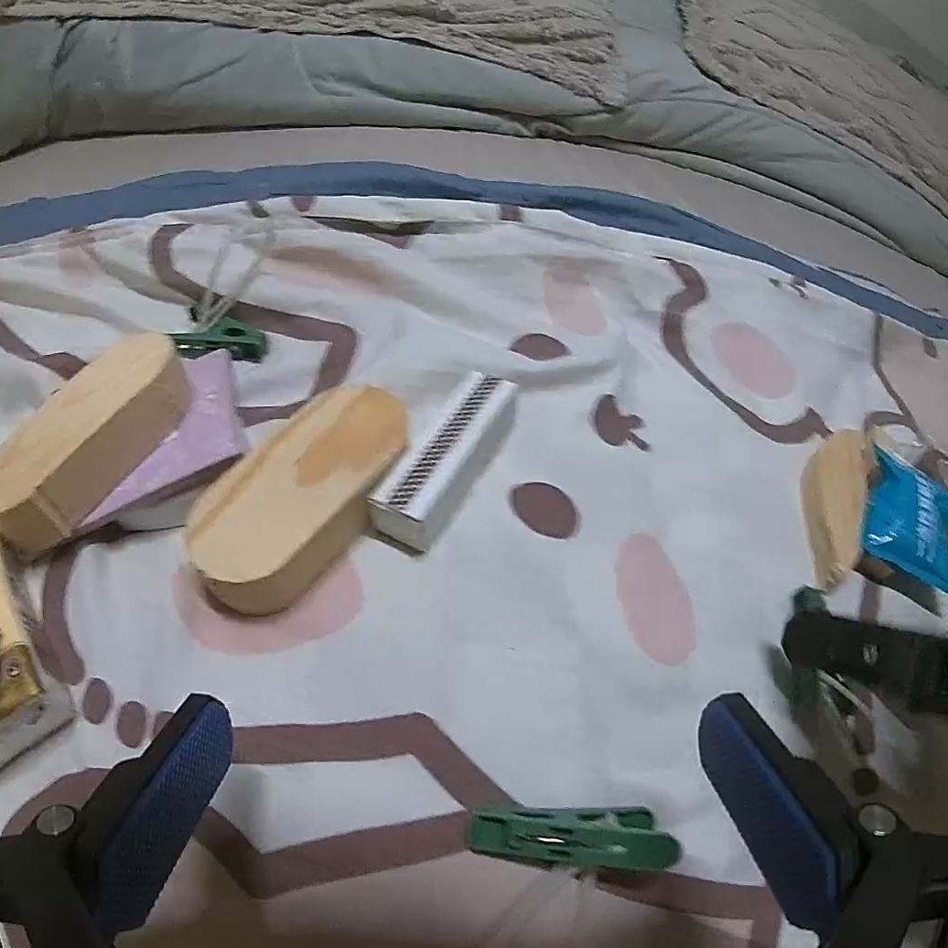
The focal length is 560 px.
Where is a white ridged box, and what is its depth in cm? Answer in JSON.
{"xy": [451, 463], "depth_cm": 17.9}
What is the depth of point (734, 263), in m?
0.273
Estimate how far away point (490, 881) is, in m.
0.130
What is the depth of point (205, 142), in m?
0.378
